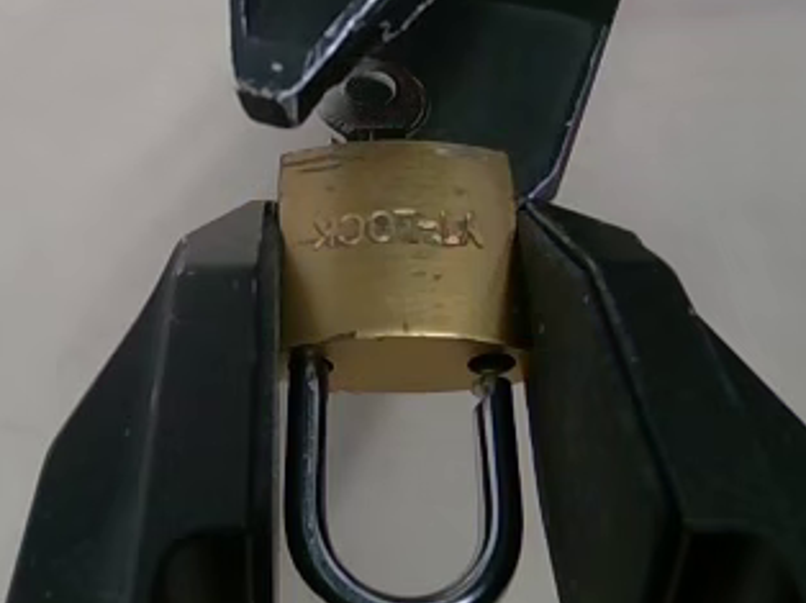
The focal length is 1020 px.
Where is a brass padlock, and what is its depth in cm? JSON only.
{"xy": [396, 227], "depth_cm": 8.7}
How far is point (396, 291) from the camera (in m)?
0.085
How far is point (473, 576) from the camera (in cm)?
8.1
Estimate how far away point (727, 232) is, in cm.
23.5
